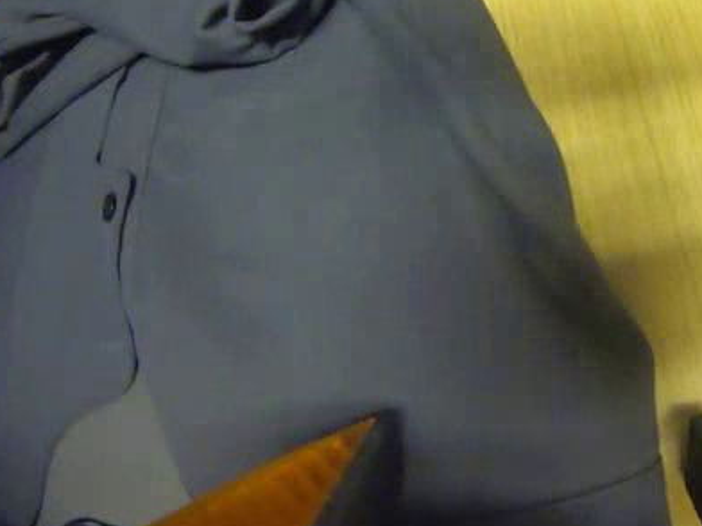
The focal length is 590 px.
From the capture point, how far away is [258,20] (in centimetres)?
23.1

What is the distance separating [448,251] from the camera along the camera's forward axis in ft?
0.585

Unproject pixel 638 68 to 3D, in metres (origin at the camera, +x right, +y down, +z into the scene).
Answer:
(0.096, -0.075, 0.167)

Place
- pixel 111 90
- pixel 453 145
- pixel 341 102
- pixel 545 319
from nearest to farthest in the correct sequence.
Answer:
pixel 545 319, pixel 453 145, pixel 341 102, pixel 111 90

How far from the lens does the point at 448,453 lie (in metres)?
0.160

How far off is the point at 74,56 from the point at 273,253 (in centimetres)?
24.3

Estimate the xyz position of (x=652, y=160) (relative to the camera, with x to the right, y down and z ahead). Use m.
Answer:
(0.093, -0.036, 0.157)

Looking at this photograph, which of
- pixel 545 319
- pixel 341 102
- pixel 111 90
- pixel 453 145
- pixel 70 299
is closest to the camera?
pixel 545 319

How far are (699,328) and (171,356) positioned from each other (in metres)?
0.187

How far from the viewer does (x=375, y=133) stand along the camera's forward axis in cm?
20.5

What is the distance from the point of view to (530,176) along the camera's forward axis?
0.172 metres

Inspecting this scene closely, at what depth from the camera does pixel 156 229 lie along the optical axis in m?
0.243

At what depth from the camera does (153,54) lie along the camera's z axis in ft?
0.891

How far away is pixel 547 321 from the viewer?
0.159m

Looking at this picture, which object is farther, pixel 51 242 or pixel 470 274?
pixel 51 242

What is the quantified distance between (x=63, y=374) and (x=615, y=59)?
0.285 m

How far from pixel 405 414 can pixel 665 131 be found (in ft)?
0.428

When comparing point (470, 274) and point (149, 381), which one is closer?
point (470, 274)

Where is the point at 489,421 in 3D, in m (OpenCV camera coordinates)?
(0.037, 0.053, 0.157)

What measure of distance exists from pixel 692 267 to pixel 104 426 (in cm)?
24.0

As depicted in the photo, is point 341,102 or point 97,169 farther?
point 97,169

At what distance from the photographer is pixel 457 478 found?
0.514 ft

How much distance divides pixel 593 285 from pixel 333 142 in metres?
0.113
